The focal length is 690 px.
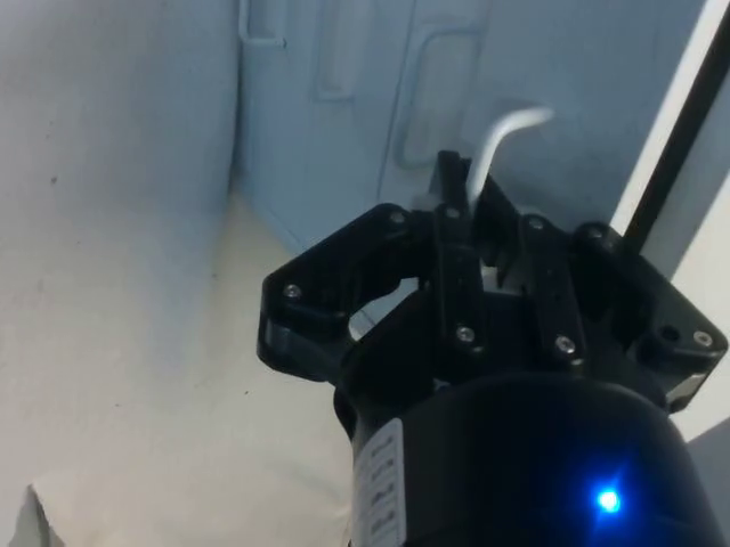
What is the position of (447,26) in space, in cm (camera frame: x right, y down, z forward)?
(3.5, -11.2, 30.1)

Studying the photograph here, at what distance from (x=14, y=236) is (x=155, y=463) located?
0.312 m

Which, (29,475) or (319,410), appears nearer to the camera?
(29,475)

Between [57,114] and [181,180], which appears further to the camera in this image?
[181,180]

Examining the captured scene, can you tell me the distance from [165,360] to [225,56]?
27.8 centimetres

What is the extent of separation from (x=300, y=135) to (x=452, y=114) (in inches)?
6.10

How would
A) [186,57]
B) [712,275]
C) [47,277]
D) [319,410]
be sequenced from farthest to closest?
[319,410]
[47,277]
[186,57]
[712,275]

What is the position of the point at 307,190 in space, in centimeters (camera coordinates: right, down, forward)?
(-3.9, -6.2, 45.4)

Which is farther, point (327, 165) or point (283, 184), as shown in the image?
point (283, 184)

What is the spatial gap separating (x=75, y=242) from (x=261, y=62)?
7.25 inches

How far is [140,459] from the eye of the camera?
0.680m

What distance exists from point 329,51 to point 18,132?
19.9 cm

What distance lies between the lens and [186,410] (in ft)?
2.214

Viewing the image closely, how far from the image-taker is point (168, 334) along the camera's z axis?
59.8 cm

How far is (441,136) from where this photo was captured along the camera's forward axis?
1.048 ft

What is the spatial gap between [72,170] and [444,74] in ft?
0.903

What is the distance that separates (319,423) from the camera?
0.828m

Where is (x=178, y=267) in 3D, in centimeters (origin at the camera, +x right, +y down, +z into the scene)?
(-15.1, -1.5, 55.7)

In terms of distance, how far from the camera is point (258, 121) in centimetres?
48.4

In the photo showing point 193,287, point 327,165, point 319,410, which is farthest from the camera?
point 319,410

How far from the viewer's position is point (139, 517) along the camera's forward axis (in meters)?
0.735

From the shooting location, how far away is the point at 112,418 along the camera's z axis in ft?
2.043

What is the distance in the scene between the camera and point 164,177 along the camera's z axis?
0.501m
